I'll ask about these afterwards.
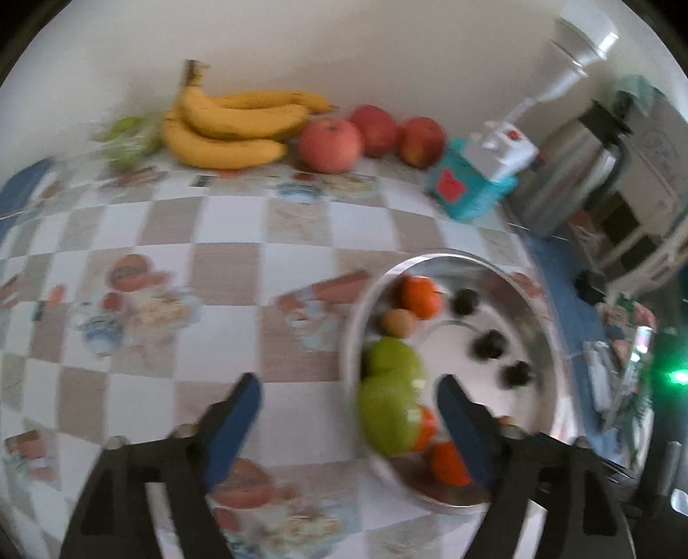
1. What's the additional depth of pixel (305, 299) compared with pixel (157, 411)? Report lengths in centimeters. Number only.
7.3
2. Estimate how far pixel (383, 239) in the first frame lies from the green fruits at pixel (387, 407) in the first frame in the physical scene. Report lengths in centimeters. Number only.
17.6
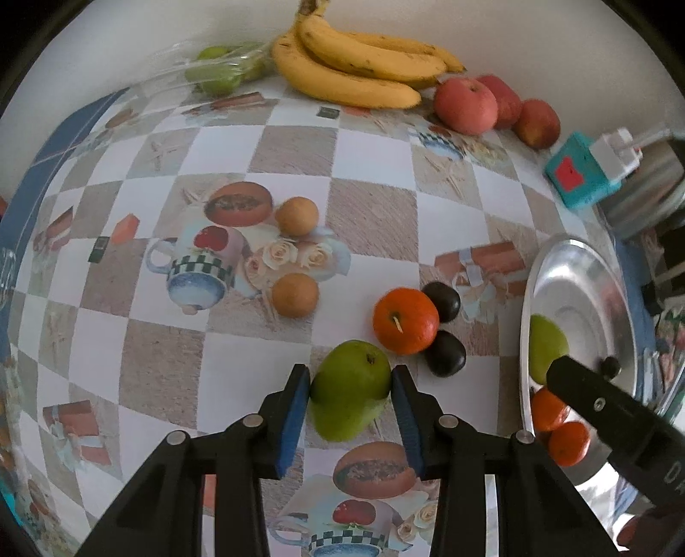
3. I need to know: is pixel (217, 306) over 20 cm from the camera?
Nope.
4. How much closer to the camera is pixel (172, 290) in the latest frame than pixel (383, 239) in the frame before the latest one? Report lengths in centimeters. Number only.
12.8
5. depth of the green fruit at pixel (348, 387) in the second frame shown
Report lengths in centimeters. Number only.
10.6
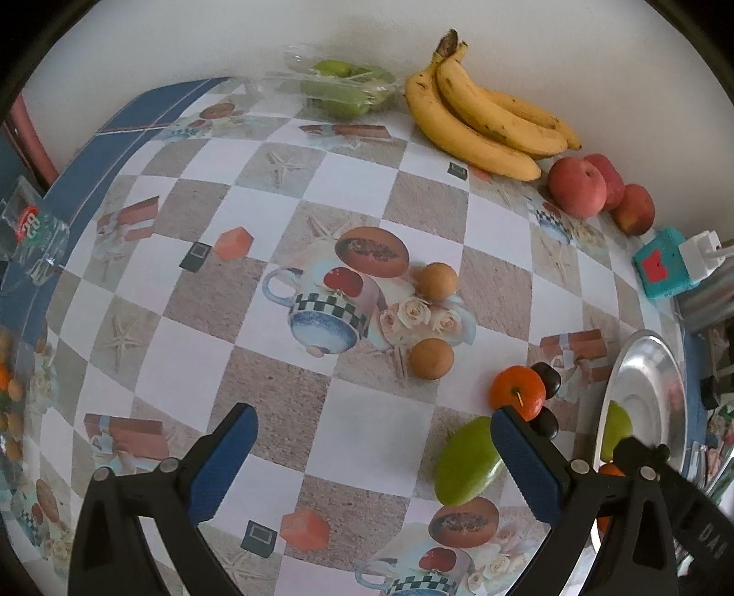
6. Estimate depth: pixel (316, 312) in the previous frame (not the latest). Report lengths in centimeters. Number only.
15.5
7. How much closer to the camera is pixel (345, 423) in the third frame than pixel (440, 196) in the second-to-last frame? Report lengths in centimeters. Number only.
3.4
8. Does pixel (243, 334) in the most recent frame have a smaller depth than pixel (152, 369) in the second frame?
Nope.
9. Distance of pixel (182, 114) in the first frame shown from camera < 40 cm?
Yep.
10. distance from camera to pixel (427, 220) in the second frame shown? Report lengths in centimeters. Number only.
18.3
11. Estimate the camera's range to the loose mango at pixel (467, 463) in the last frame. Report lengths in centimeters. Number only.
12.9
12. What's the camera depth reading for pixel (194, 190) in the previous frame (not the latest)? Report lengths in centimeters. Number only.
16.5
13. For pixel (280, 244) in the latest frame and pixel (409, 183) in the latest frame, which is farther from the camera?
pixel (409, 183) in the latest frame
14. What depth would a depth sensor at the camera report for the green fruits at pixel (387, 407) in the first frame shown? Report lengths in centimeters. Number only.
13.7
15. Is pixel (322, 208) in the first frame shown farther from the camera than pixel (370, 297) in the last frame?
Yep.
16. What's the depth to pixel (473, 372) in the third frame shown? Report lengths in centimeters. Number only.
17.7
